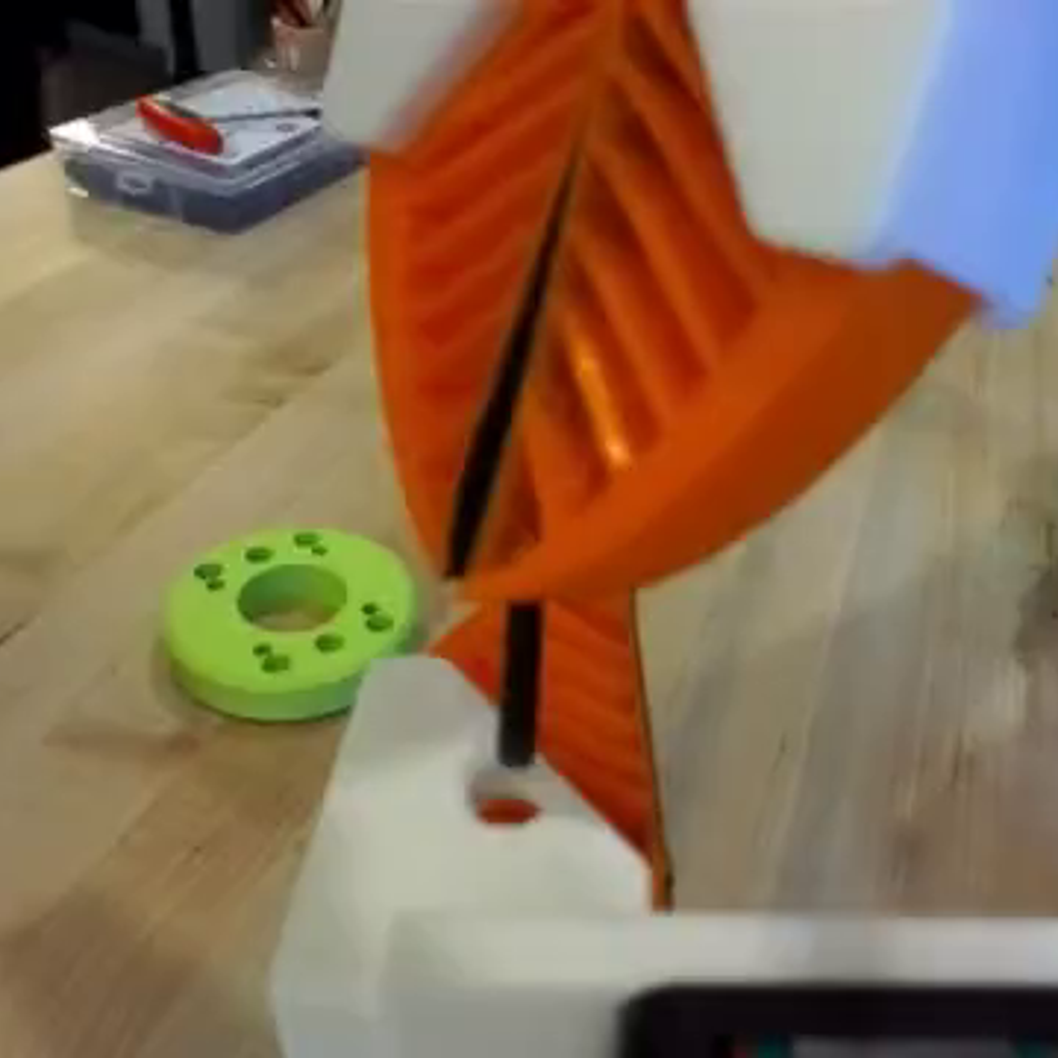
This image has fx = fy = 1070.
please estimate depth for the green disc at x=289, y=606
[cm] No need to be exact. 40 centimetres
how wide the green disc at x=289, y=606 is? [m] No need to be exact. 0.08 metres
